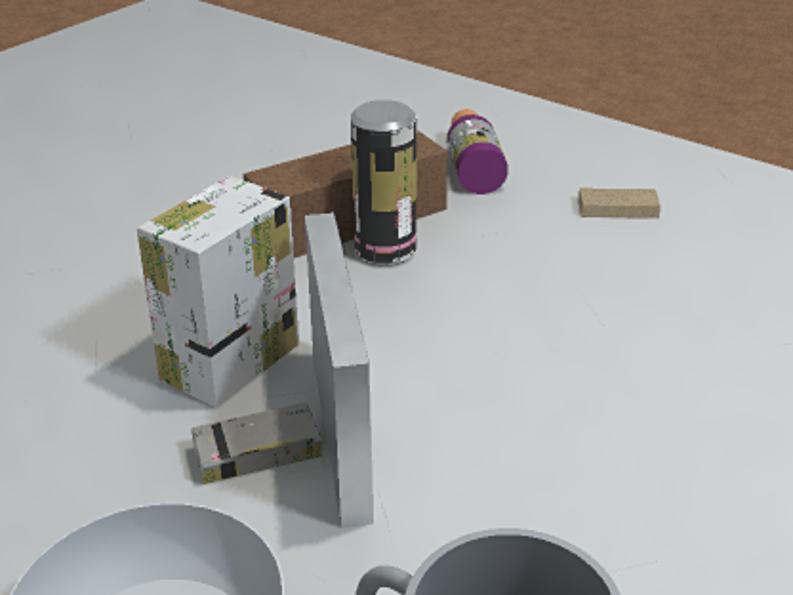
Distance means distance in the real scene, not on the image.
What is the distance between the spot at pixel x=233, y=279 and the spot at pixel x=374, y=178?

About 183 mm

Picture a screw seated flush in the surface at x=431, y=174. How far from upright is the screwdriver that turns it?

About 90°

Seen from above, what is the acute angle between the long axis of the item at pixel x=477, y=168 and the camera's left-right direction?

About 84°

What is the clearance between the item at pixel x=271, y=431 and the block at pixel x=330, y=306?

About 5 mm

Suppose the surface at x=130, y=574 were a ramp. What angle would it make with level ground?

About 52°

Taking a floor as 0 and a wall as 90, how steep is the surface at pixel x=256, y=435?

About 0°

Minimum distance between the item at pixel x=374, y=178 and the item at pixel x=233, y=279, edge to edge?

About 119 mm

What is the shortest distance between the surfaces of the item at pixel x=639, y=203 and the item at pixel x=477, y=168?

About 68 mm

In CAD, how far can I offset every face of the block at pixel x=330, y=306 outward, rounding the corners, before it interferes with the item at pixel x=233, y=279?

About 21 mm

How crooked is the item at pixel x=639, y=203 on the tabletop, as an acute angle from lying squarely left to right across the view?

About 3°

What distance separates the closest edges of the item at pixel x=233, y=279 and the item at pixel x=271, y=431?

About 35 mm

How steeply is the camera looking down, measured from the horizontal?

About 35°

